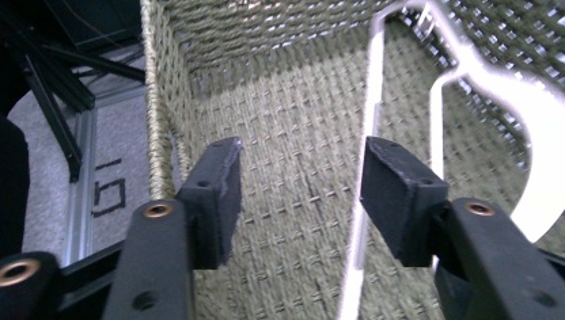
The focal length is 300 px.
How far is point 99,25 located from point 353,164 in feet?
4.494

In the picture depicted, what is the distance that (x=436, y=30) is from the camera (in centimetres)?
29.4

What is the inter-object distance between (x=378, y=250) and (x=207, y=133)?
0.605ft

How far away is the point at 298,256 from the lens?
0.714 ft

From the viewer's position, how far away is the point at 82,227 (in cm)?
96.1

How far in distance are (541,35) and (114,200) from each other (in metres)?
1.114

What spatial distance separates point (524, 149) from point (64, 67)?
1290 millimetres

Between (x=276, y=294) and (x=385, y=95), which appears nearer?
(x=276, y=294)

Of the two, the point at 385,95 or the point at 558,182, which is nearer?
the point at 558,182

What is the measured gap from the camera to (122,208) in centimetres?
98.0

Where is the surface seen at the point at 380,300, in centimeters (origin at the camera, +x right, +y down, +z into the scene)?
(6.7, 9.5, 19.8)

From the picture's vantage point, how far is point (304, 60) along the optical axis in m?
0.322

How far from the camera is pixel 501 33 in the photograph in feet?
0.749

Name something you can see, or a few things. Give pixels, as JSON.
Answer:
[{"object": "white hanger", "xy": [473, 73]}]

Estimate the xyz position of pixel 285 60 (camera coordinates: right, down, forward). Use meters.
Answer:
(0.004, -0.110, 0.325)

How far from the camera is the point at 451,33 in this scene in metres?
0.277

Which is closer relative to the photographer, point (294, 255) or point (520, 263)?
point (520, 263)

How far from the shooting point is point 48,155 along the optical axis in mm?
1121
